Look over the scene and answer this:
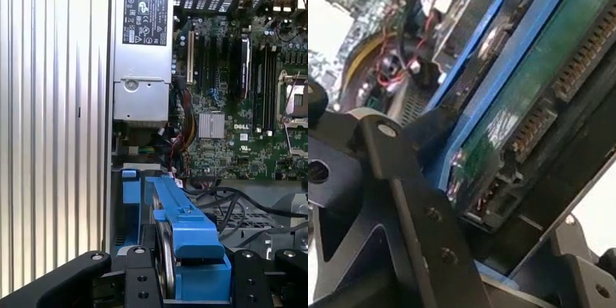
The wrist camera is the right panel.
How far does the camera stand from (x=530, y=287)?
117mm

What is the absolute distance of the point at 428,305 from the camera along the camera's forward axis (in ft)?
0.232

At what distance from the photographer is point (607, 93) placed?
0.335ft

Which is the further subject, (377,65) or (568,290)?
(377,65)

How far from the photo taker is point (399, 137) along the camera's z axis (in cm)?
11.6

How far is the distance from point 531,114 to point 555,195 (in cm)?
2.0

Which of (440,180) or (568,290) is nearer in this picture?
(568,290)

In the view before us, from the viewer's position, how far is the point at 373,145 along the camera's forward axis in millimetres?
107

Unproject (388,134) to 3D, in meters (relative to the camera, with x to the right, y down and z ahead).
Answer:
(-0.018, -0.005, 0.115)

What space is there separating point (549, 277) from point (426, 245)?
0.138 ft

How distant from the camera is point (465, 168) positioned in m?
0.125

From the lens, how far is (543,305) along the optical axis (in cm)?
9.8

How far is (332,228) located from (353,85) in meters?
0.289

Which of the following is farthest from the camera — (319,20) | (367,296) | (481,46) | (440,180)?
(319,20)

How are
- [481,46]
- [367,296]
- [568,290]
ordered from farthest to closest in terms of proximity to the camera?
1. [481,46]
2. [568,290]
3. [367,296]

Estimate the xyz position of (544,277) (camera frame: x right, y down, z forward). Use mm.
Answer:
(19, 29, 113)

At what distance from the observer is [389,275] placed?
8.3 centimetres

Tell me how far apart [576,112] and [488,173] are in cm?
2.5

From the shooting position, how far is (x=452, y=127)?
0.143 meters

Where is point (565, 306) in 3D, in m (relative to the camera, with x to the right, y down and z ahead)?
(0.021, 0.031, 0.098)

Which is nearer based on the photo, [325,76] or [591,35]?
[591,35]

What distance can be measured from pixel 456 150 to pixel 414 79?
256 millimetres
